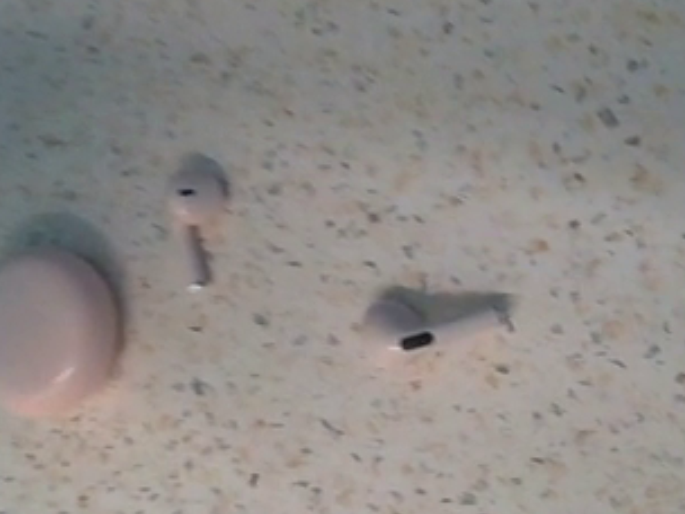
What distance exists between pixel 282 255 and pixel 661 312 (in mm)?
91

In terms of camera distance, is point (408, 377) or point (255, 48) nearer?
point (408, 377)

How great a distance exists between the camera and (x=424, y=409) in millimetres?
219

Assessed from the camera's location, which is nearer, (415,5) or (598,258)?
(598,258)

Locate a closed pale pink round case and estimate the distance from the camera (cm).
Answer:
[43,325], 23.8 cm

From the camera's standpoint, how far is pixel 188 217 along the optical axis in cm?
23.7

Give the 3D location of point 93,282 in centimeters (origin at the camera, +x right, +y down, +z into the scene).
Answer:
(-7.0, 0.7, 24.3)

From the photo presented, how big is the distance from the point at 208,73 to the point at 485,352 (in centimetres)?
10.8

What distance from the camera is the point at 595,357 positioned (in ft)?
0.680

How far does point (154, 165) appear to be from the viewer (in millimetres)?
252

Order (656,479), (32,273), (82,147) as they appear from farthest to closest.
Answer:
1. (82,147)
2. (32,273)
3. (656,479)

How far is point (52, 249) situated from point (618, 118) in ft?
0.500

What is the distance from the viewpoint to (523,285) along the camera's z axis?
0.214 meters

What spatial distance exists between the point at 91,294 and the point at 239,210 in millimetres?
48

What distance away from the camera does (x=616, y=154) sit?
0.209 m

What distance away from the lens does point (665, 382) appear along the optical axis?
0.202 meters

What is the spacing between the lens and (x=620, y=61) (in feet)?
0.691

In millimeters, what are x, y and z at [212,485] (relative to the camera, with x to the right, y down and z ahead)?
(-35, 62, 237)
